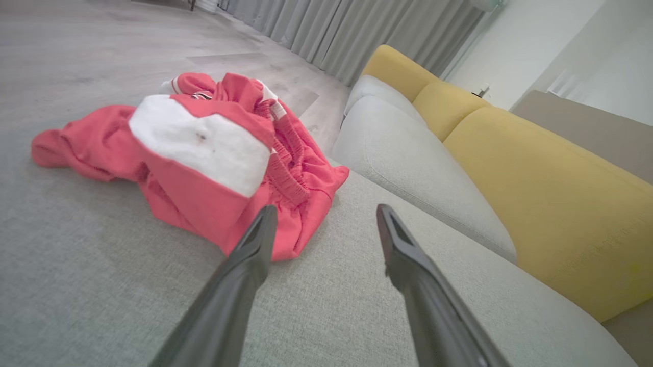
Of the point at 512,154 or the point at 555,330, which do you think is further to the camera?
the point at 512,154

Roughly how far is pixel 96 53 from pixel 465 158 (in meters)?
1.797

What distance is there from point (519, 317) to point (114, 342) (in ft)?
1.438

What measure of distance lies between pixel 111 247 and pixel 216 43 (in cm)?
228.2

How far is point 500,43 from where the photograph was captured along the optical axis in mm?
2236

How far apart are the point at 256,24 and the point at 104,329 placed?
13.106 ft

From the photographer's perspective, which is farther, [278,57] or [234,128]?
[278,57]

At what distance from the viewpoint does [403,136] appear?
3.047 ft

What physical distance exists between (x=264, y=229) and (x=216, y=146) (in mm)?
87

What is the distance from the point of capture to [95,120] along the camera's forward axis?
18.8 centimetres

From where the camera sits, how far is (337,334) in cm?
19.2

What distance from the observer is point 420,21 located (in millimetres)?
3048

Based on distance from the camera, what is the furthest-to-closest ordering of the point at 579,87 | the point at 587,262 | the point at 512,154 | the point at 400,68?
the point at 400,68 → the point at 579,87 → the point at 512,154 → the point at 587,262

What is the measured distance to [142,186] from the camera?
0.194 m

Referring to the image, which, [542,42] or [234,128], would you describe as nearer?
[234,128]

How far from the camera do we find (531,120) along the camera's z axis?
1462mm

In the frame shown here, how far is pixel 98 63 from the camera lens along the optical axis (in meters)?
0.972

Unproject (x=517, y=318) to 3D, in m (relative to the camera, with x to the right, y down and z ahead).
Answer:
(0.255, 0.167, 0.323)

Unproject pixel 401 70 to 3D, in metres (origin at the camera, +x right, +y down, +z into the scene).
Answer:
(0.772, -1.288, 2.563)

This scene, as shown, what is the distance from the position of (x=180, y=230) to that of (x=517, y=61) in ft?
8.237

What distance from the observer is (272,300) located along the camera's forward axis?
18.7 cm

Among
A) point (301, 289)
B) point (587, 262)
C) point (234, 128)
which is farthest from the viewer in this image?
point (587, 262)

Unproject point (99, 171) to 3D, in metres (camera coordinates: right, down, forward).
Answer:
(-0.168, -0.017, 0.178)
